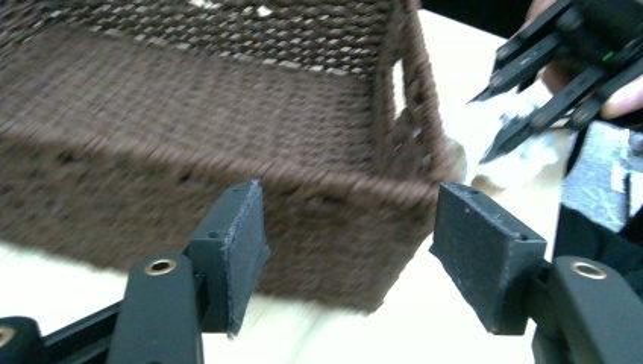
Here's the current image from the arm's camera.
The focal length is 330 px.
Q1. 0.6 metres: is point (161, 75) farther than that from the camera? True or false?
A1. false

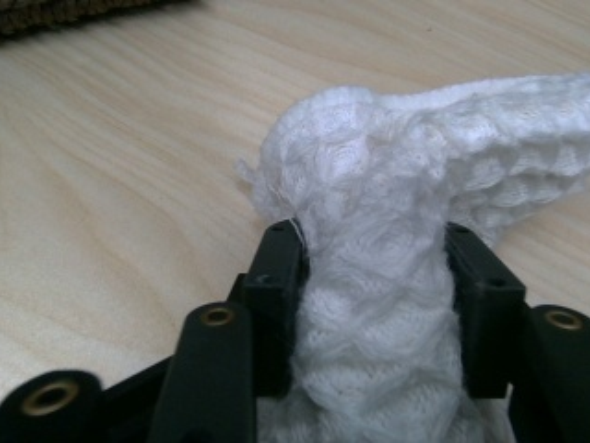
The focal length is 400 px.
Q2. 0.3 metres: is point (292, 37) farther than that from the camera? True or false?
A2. false

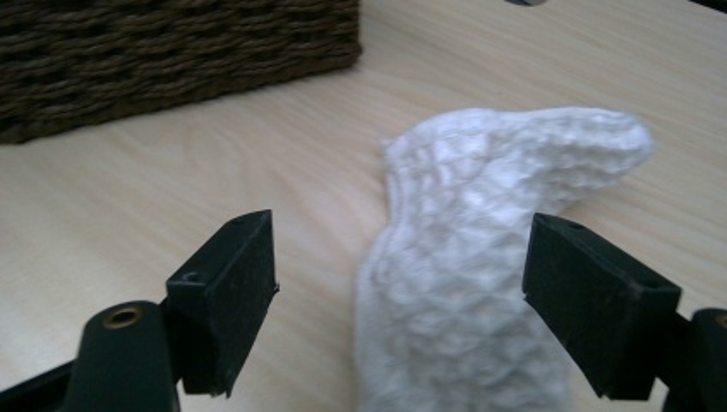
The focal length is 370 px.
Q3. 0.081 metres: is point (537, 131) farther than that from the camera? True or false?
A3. true

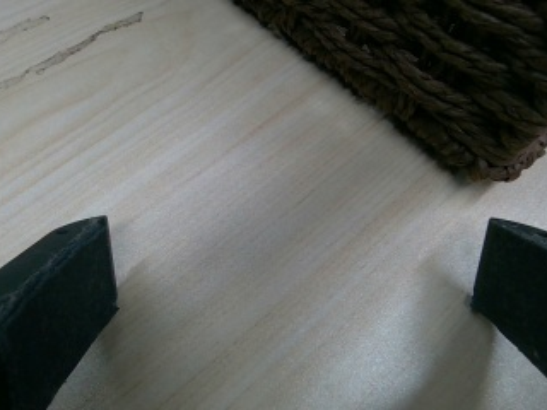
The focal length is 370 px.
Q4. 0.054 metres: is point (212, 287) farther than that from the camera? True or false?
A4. true

